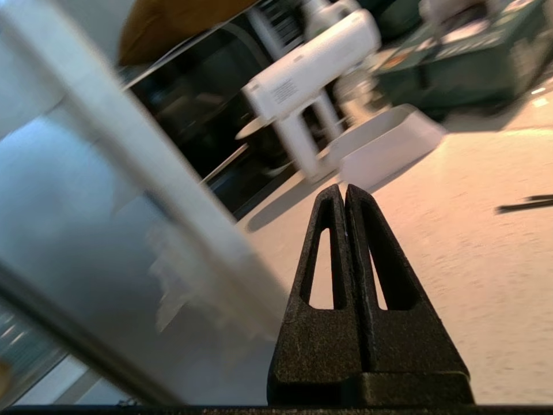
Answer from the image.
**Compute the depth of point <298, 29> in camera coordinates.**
roughly 41.6in

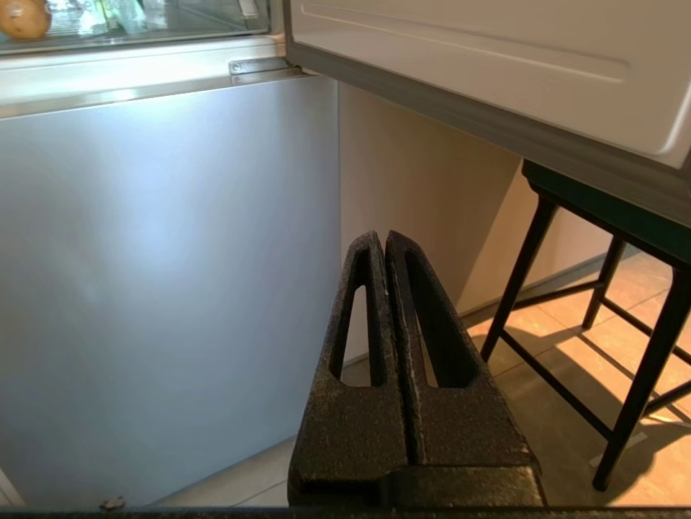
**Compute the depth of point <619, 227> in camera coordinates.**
roughly 31.1in

